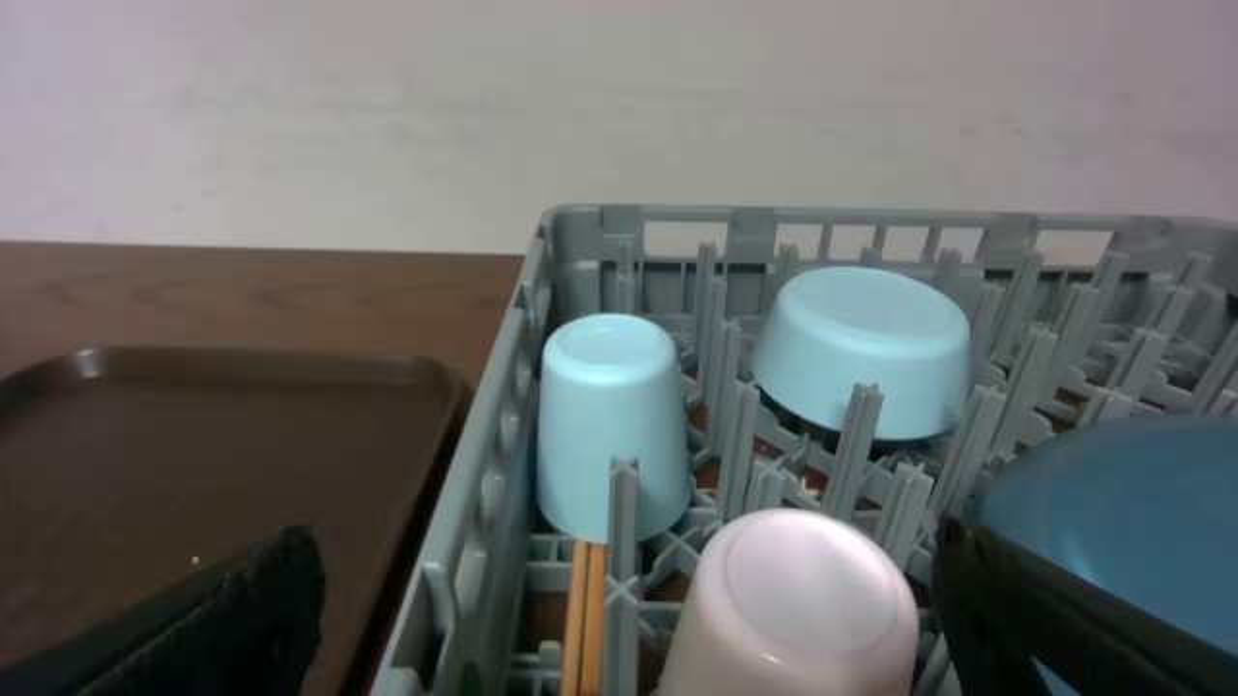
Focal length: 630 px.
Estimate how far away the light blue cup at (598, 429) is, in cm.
27.4
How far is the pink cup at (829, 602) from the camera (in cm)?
16.3
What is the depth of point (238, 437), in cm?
37.3
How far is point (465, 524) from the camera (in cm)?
19.9
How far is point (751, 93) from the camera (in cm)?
53.4
